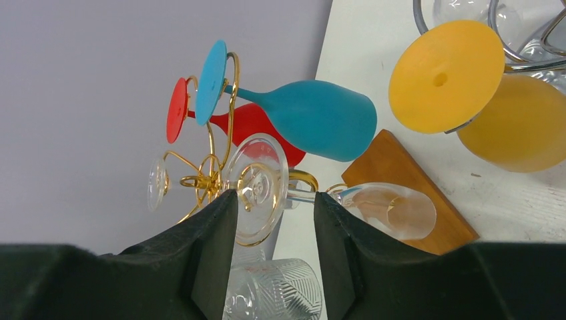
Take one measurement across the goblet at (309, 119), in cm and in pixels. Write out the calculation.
Physical size ≈ 17.8 cm
Opposite edges: (200, 78), (369, 143)
Size in pixels = √((369 − 200)² + (143 − 78)²) = 181 px
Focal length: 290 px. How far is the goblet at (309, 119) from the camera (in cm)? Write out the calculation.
Distance = focal length × physical size ÷ size in pixels = 290 × 17.8 ÷ 181 = 28.5 cm
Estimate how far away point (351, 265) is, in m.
0.08
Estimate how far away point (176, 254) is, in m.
0.07
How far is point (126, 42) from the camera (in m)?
0.49
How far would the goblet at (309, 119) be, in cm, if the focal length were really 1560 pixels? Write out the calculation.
Distance = focal length × physical size ÷ size in pixels = 1560 × 17.8 ÷ 181 = 153.4 cm
